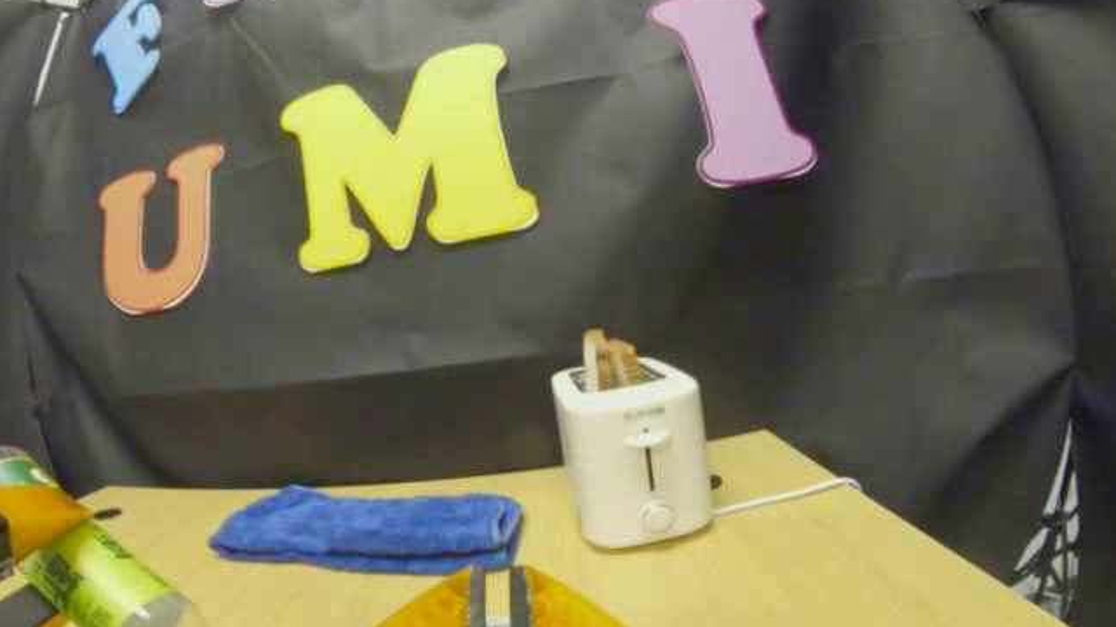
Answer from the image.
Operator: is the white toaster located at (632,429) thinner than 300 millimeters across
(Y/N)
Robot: Y
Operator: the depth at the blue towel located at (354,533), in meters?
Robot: 0.504 meters
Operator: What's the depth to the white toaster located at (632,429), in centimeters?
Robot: 44.6 centimeters
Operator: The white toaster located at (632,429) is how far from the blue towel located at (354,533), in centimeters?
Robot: 29.5 centimeters
